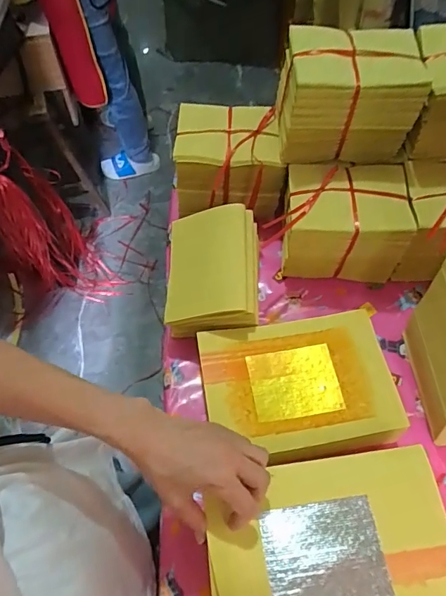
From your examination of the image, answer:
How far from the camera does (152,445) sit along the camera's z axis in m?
0.378

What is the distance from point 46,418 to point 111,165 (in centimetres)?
152.6

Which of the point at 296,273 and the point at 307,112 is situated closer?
the point at 307,112

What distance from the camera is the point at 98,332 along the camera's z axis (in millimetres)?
1474

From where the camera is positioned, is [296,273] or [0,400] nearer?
[0,400]

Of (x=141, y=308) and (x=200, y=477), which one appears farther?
(x=141, y=308)

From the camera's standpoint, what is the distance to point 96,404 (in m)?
0.372

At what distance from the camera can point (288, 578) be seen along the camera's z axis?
0.402 meters

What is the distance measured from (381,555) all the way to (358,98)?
0.496 meters

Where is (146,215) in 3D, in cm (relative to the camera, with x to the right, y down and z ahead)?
(-29.0, -31.4, 168.2)

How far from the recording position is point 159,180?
181.3 centimetres

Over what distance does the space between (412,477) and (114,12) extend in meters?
1.431

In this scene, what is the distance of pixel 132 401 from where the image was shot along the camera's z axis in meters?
0.396

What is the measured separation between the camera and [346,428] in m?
0.519

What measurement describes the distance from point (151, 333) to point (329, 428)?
101.3 cm

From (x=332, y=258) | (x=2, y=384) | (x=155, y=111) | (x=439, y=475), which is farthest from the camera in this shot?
(x=155, y=111)

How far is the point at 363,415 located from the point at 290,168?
34.6cm

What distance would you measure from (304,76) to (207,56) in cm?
175.0

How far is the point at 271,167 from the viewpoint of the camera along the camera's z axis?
0.632 m

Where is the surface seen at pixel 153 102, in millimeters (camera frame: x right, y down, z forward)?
(-306, -862, 1957)

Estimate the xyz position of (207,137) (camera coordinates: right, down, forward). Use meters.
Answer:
(-0.023, -0.237, 0.657)

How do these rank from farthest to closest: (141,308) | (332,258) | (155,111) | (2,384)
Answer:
(155,111)
(141,308)
(332,258)
(2,384)

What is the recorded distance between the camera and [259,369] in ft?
1.830
